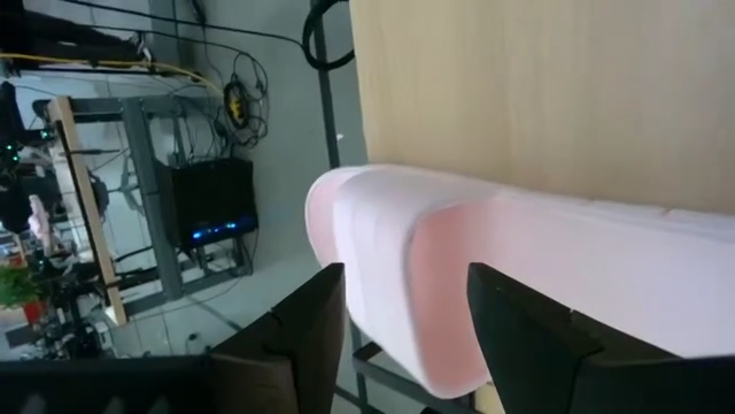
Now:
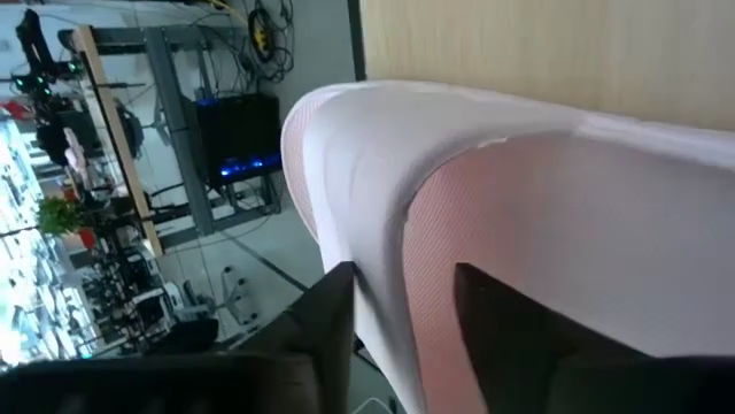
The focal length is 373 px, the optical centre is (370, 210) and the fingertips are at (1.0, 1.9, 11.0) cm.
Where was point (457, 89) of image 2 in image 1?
[429, 172]
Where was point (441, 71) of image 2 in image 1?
[416, 156]
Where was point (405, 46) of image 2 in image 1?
[394, 142]
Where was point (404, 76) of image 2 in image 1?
[394, 160]
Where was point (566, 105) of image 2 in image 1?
[492, 181]
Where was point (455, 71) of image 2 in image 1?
[426, 158]
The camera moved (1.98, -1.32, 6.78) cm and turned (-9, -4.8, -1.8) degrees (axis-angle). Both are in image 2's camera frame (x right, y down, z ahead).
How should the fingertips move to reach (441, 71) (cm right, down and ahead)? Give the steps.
Match in image 1: (416, 156)
Lens distortion: small
Corrected for the turn = (416, 156) rotated by (9, 4.8, 1.8) degrees = (453, 95)
Parallax in y = 95 - 71 = 24 px
Pixels from centre = 95 - 210 = -115 px
Depth = (focal length * move down - pixels from centre * move ahead) / parallax = (373 * (-1.32) - (-115) * 6.78) / 24 = (-492.36 - (-779.7)) / 24 = 287.34 / 24 = 12.0 cm
Right of the camera = (x - centre x) * depth / focal length = (441 - 370) * 12.0 / 373 = 2.3 cm
Down from the camera = (y - centre y) * depth / focal length = (71 - 210) * 12.0 / 373 = -4.5 cm
Offset = (right, down, depth) - fingertips = (2.3, -4.5, 12.0) - (1.0, 1.9, 11.0) = (1.3, -6.4, 1.0) cm
If I closed now, would that point be between the fingertips? no
